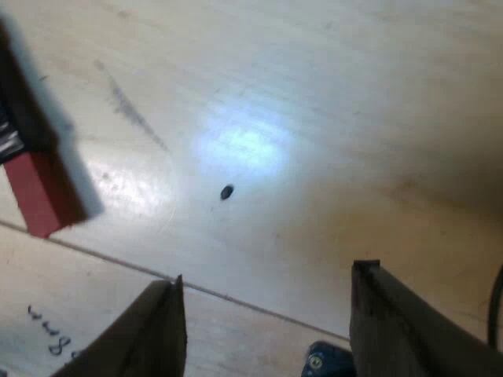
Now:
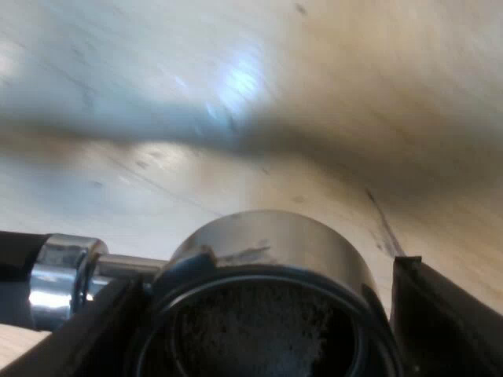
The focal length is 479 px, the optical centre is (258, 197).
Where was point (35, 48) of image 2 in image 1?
out of view
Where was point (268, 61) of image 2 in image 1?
out of view
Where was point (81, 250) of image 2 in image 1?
out of view
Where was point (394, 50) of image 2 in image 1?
out of view
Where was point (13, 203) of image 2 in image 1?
out of view
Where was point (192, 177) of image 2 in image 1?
out of view
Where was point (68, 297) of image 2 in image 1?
out of view
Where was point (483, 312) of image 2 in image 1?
on the gripper
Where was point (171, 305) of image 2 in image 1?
out of view
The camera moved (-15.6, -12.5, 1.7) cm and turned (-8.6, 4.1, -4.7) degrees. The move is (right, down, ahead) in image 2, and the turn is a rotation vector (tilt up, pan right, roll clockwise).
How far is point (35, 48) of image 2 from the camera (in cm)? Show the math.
Same point in image 1: out of view, so can't triangulate
Depth by eye ≈ 22.8 cm
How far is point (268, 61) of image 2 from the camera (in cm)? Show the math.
Same point in image 1: out of view, so can't triangulate
Depth by eye ≈ 22.0 cm
